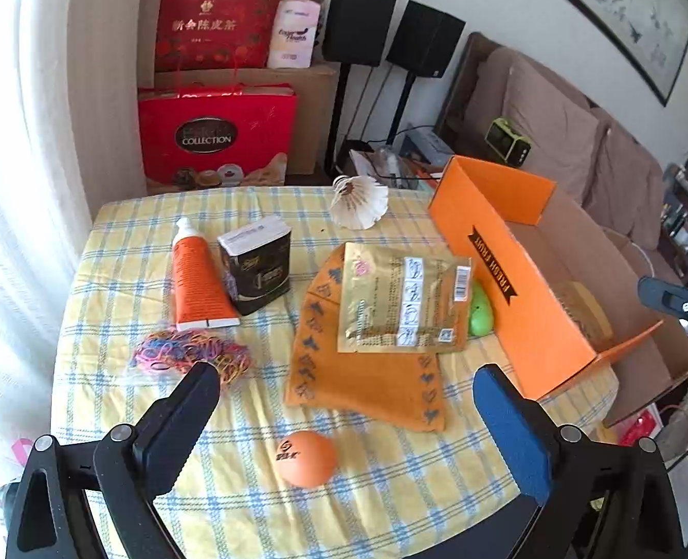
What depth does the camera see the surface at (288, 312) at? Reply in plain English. It's 27.2 cm away.
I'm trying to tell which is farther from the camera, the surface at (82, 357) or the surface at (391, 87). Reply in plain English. The surface at (391, 87).
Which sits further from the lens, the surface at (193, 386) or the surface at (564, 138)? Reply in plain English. The surface at (564, 138) is the more distant one.
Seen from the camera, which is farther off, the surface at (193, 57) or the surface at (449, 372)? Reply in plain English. The more distant is the surface at (193, 57).
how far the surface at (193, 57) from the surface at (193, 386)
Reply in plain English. I get 60.7 cm.
